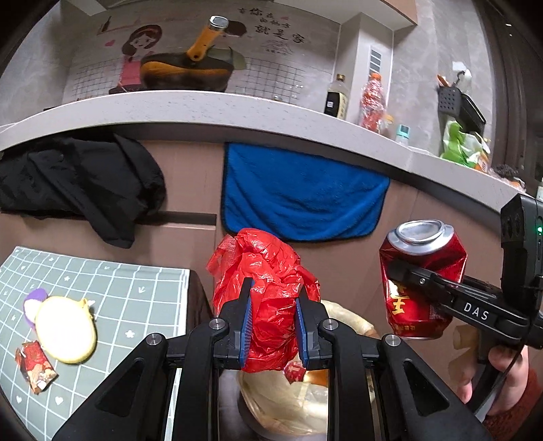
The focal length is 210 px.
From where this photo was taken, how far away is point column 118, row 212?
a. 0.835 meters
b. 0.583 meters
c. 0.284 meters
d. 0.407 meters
c. 0.284 meters
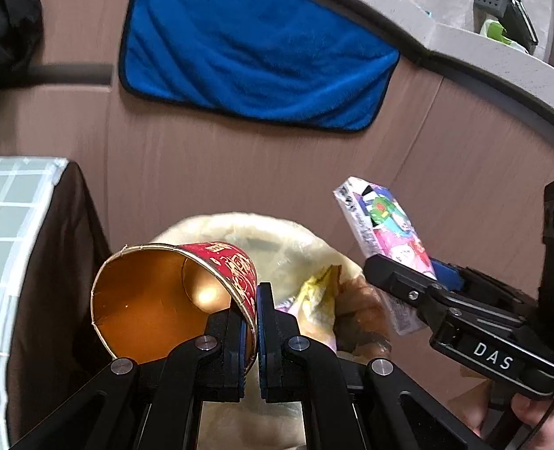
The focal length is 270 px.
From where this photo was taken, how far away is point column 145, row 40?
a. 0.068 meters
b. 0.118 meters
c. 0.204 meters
c. 0.204 meters
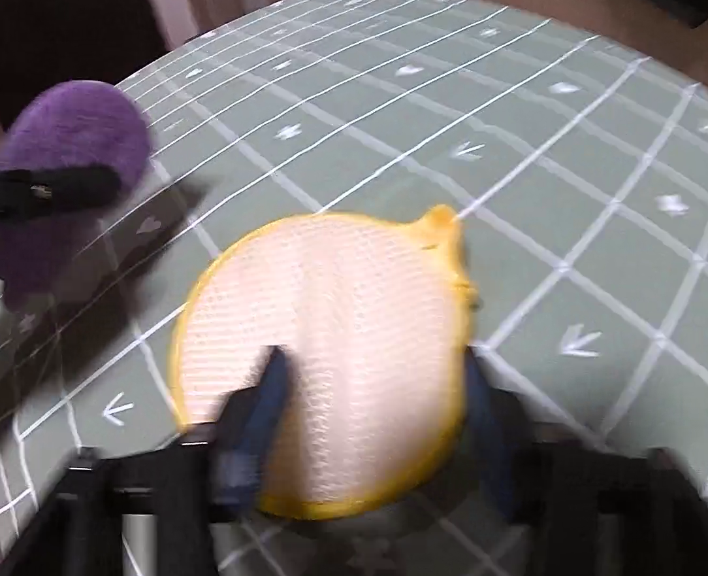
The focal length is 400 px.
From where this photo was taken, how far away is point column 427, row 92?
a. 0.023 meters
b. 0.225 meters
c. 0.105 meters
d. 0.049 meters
b. 0.225 meters
